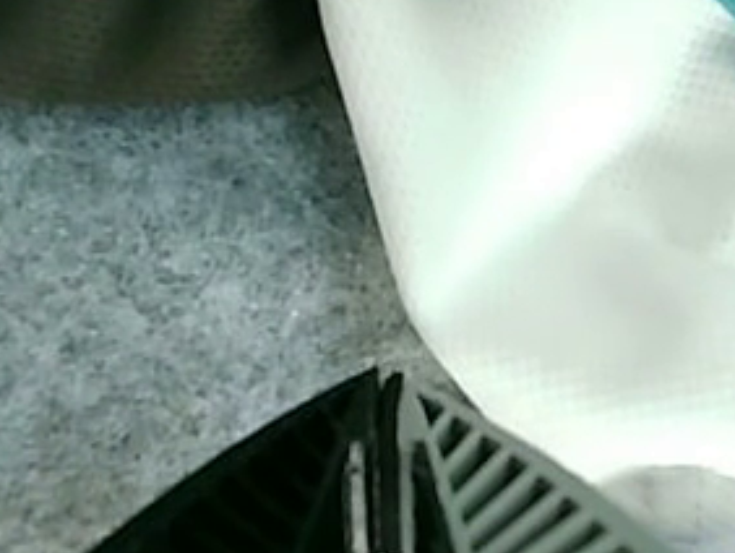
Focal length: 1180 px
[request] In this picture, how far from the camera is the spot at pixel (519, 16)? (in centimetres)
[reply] Around 11.8cm.
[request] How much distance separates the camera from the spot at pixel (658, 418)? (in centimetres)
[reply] The spot at pixel (658, 418) sits about 12.1cm away.
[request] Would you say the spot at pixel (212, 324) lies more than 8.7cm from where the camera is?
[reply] Yes.
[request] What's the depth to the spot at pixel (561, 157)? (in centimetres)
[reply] I'd say 12.4cm.
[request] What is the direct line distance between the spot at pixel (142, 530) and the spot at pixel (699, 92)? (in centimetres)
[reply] Best guess: 7.2cm.
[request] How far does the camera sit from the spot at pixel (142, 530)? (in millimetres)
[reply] That's 100mm.
